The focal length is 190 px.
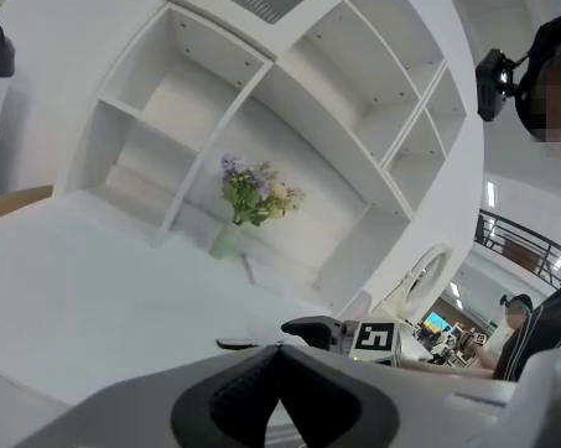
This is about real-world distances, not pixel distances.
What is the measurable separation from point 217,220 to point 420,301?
191.5cm

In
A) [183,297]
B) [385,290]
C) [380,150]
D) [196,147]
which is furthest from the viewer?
[385,290]

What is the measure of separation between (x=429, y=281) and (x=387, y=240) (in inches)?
53.18

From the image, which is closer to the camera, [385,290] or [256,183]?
[256,183]

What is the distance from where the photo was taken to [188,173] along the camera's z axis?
1.236 feet

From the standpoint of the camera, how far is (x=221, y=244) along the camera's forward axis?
54.4cm

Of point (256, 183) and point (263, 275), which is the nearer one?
point (256, 183)

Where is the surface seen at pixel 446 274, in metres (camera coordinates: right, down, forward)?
(1.695, 0.446, 1.485)

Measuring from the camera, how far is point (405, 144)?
29.85 inches

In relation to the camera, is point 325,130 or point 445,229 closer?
point 325,130

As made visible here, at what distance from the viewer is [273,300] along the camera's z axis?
52.7 centimetres

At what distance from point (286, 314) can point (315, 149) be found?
599 millimetres

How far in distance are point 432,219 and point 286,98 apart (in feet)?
4.19

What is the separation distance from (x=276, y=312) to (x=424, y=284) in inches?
69.73

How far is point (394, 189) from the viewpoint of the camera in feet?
1.89

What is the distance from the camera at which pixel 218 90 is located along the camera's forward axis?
53.7cm

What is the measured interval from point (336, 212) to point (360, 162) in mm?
299

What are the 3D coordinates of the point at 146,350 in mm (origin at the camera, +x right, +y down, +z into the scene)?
(-175, 157, 174)

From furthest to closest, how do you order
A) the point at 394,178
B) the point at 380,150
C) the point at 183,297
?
the point at 394,178, the point at 380,150, the point at 183,297

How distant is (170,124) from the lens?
520 millimetres

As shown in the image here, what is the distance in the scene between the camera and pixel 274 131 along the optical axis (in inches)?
25.02

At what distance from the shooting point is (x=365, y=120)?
2.247ft

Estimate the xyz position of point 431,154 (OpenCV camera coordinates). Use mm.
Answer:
(646, -326, 676)
